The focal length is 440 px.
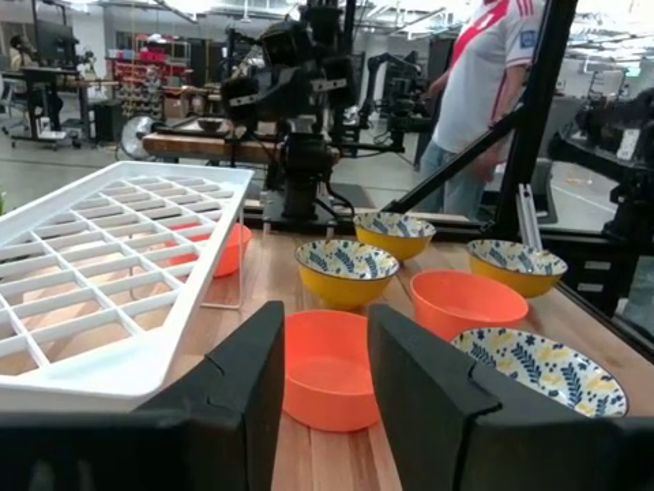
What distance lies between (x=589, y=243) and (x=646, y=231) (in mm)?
86

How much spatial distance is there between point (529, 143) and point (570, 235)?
174 millimetres

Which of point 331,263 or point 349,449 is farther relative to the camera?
point 331,263

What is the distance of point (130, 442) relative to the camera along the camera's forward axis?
33mm

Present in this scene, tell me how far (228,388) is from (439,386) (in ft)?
0.105

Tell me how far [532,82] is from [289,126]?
0.371 m

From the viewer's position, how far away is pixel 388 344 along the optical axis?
0.090 meters

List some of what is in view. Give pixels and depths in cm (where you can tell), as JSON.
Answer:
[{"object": "orange bowl", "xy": [333, 375], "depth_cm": 38.9}, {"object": "person", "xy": [488, 68]}]

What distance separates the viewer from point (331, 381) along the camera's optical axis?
38.4 centimetres

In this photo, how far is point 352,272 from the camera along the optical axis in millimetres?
576

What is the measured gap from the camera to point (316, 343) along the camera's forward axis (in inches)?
16.42

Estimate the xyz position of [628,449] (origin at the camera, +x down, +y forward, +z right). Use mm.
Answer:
(17, 38, 25)

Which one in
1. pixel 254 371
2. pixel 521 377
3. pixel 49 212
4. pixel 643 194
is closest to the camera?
pixel 254 371

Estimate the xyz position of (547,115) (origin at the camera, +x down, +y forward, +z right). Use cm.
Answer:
(-19.9, 69.9, 33.5)

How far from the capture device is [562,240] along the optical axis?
0.752 metres

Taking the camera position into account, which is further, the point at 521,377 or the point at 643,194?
the point at 643,194

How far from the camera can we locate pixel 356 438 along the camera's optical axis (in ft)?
1.035

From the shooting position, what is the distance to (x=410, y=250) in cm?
64.5
